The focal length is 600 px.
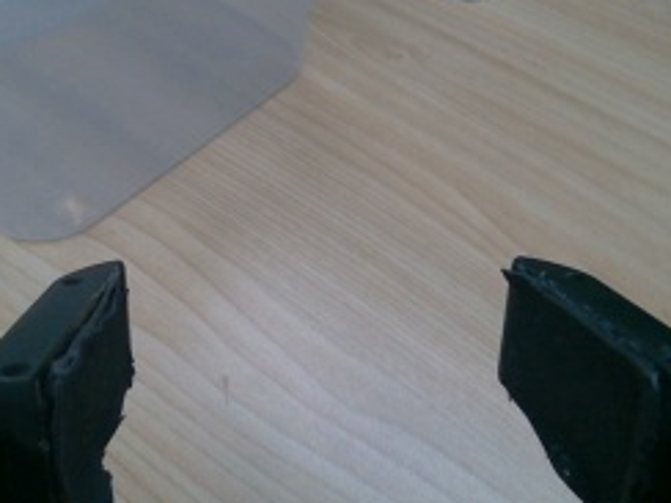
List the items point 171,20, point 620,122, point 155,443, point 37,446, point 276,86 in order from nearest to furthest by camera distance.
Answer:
point 37,446 → point 155,443 → point 171,20 → point 276,86 → point 620,122

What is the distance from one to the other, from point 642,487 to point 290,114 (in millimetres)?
233

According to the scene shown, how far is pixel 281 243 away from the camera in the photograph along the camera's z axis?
0.765 feet

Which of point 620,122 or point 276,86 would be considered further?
point 620,122

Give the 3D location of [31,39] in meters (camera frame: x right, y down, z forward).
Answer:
(-0.086, -0.060, 0.160)

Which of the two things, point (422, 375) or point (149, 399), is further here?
point (422, 375)

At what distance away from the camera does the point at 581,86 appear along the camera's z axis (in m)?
0.327

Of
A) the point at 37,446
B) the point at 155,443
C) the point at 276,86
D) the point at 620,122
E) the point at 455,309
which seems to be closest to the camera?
the point at 37,446

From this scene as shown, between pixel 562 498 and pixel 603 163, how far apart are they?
0.163m

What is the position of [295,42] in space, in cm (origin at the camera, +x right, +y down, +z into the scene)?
(-1.9, -9.6, 27.5)

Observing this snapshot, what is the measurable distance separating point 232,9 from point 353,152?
81 mm

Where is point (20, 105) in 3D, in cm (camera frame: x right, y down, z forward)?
(-9.5, -4.4, 17.1)

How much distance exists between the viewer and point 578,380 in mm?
83

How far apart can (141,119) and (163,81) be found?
0.016 m

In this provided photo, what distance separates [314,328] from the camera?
21.2 cm

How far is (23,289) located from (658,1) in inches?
15.79

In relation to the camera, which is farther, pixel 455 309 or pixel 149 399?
pixel 455 309

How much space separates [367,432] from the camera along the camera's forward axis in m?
0.193

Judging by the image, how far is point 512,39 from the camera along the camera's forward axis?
1.130 feet

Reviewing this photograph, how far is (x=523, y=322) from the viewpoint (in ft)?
0.311

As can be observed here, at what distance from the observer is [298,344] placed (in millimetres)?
207

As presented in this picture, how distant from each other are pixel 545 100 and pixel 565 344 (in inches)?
10.13

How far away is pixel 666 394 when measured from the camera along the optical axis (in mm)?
69
